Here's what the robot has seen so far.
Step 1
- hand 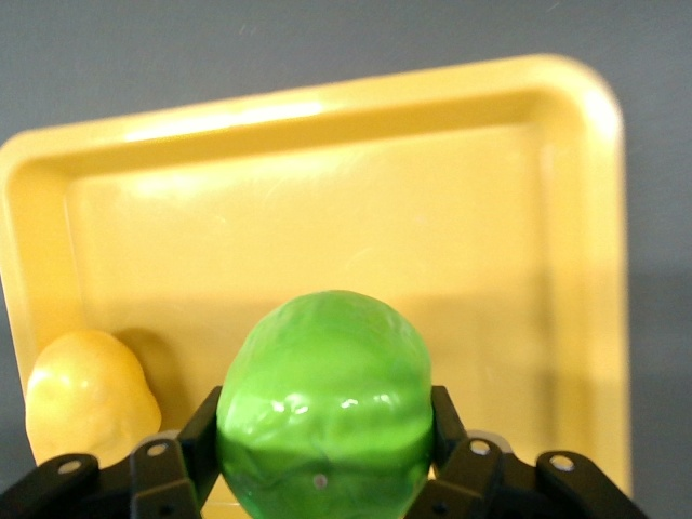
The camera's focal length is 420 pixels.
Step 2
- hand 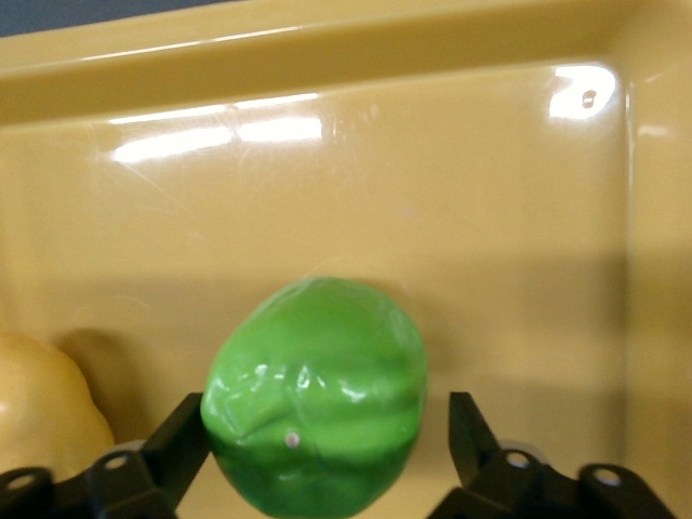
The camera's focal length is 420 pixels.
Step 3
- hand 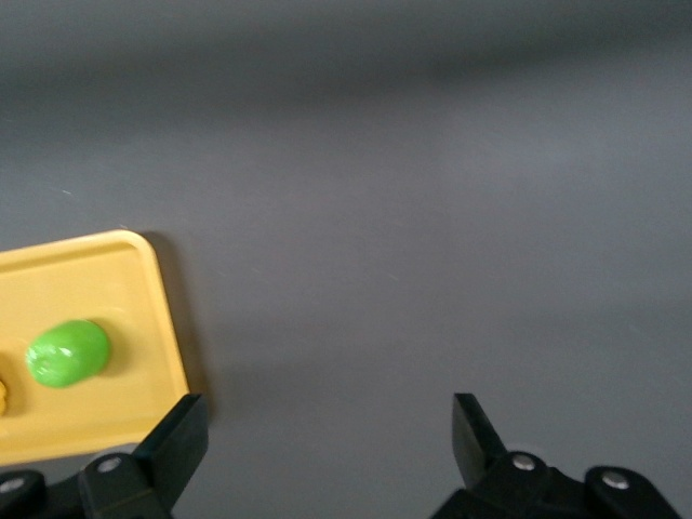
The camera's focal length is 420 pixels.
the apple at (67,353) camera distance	46.8cm
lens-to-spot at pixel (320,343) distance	51.4cm
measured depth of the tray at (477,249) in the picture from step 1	22.2cm
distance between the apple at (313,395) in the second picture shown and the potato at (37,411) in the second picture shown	13.6cm
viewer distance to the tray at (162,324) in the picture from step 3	49.3cm
